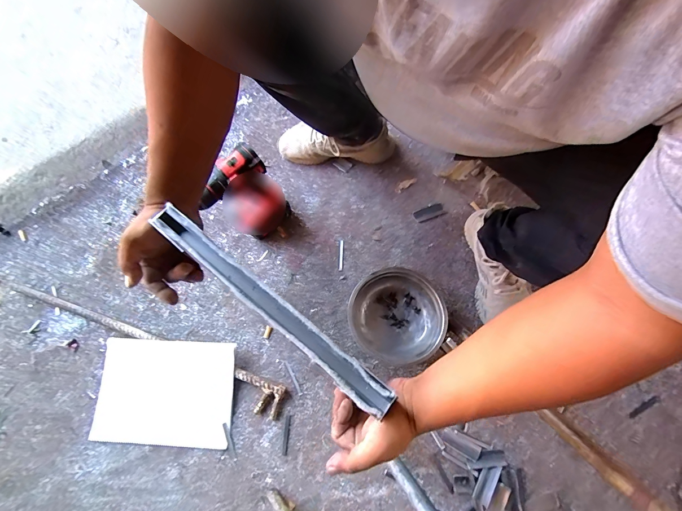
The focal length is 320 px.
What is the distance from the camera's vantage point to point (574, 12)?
176 mm

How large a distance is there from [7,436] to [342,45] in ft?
3.542

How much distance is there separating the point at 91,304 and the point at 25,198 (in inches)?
13.44

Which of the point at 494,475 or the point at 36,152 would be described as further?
the point at 36,152

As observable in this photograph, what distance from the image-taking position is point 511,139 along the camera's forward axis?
1.110ft

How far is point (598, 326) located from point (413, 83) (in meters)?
0.289

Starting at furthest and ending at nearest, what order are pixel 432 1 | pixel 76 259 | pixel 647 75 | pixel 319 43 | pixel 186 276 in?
pixel 76 259
pixel 319 43
pixel 186 276
pixel 432 1
pixel 647 75

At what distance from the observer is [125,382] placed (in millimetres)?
720

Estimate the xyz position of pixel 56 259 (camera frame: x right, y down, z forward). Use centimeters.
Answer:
(-71.7, 1.1, 80.1)

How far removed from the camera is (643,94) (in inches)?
6.84

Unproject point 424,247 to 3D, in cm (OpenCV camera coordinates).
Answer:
(20.1, -1.8, 77.0)

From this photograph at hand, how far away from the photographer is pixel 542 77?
0.670 feet

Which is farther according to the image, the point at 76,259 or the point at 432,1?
the point at 76,259

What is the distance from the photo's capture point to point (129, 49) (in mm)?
947

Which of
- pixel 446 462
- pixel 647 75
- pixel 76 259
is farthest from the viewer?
pixel 76 259

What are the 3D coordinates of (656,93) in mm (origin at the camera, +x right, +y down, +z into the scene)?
(165, -85, 166)

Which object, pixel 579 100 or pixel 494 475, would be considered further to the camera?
pixel 494 475

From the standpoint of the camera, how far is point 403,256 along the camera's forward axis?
765mm

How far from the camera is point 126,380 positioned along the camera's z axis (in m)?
0.720

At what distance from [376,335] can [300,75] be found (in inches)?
21.52

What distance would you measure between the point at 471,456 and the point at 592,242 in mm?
508

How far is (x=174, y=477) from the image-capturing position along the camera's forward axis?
25.91 inches

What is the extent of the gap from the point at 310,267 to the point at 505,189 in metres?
0.524
